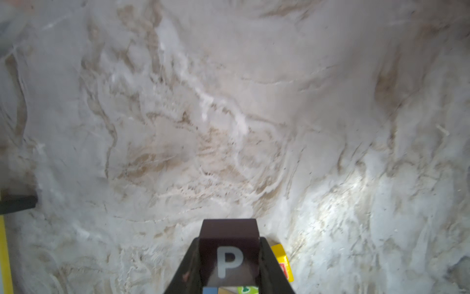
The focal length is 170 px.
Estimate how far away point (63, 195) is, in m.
0.184
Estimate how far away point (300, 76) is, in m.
0.173
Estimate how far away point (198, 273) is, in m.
0.080
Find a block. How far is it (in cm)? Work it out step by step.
Pixel: (229, 238)
Opposite edges: (199, 253), (259, 252)
Size in pixels = √((259 − 199)² + (253 − 252)²) = 60 px
Real size ≈ 2.9 cm
Distance = focal length × real size ÷ size in pixels = 170 × 2.9 ÷ 60 = 8.2 cm
